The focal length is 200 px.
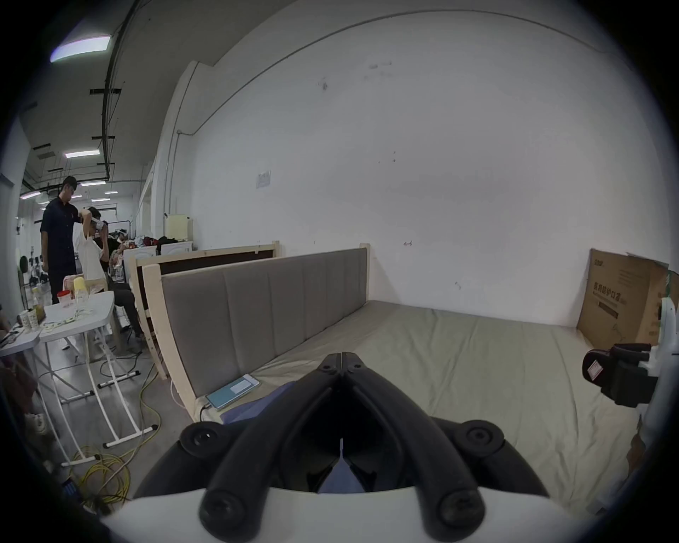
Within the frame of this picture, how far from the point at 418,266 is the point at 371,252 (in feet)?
1.069

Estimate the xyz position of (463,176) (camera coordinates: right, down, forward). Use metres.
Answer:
(0.717, -0.559, 0.939)

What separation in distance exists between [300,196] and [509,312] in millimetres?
1725

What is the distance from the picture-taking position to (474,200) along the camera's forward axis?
3.066 ft

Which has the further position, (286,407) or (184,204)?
(184,204)

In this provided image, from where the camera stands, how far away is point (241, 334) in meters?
0.538

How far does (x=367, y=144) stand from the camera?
1.207m

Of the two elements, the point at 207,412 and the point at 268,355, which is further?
the point at 268,355

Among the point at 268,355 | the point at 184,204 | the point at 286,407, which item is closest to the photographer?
the point at 286,407

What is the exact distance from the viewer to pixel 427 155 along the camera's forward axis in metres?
1.022

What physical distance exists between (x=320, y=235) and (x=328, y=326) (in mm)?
796

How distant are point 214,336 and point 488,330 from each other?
114.8 centimetres

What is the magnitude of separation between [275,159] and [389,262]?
1433 mm

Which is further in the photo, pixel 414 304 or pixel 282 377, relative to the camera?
pixel 414 304

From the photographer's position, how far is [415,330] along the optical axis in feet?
2.912

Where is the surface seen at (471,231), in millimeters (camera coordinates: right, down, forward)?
(753, -237, 977)

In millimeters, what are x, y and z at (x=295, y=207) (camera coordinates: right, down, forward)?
(-369, -545, 1612)

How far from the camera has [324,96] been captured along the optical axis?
51.17 inches

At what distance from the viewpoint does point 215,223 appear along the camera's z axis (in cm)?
245.9

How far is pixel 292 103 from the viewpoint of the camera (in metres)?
1.475

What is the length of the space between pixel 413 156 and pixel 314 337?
117.7cm

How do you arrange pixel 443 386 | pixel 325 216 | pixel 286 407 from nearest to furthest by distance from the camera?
pixel 286 407
pixel 443 386
pixel 325 216

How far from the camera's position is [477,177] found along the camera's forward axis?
0.893 meters
